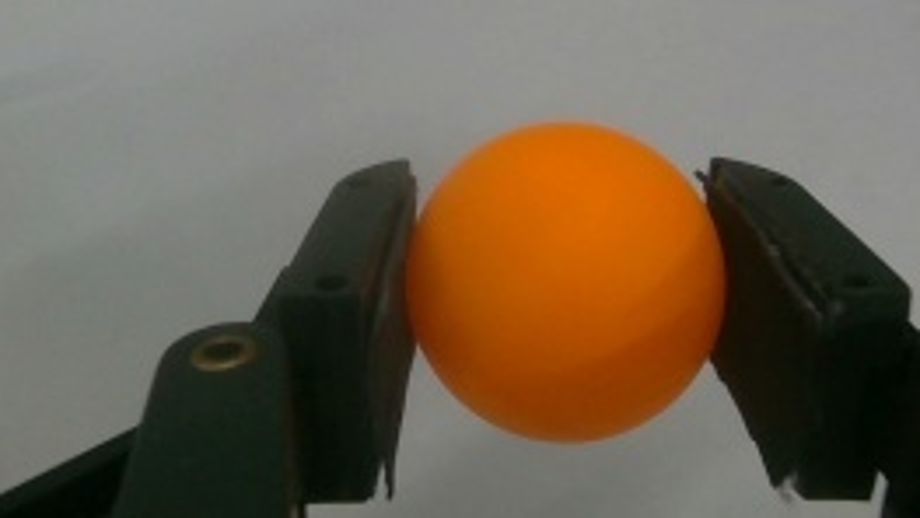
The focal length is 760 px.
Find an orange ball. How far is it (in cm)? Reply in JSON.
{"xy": [564, 253], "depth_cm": 7.3}
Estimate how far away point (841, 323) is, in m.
0.07
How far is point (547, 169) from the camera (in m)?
0.08
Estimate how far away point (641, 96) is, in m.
0.24
